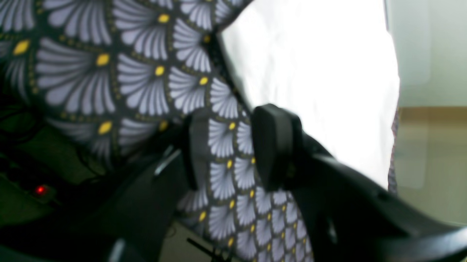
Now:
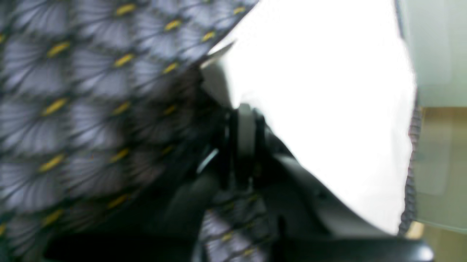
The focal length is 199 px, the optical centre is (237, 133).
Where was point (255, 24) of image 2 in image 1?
out of view
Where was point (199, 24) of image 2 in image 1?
out of view
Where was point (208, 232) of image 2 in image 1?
hidden
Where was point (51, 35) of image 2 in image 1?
out of view
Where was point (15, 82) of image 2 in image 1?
out of view
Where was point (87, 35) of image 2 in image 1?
out of view
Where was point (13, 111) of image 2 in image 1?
out of view
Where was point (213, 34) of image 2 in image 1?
out of view
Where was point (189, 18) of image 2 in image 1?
out of view
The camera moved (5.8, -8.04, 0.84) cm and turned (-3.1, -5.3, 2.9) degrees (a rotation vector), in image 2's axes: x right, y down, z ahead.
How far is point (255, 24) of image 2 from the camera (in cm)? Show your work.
In image 1: out of view, so can't triangulate
Estimated depth ≈ 17.2 cm
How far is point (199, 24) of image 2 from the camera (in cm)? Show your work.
In image 1: out of view, so can't triangulate
Estimated depth ≈ 14.2 cm
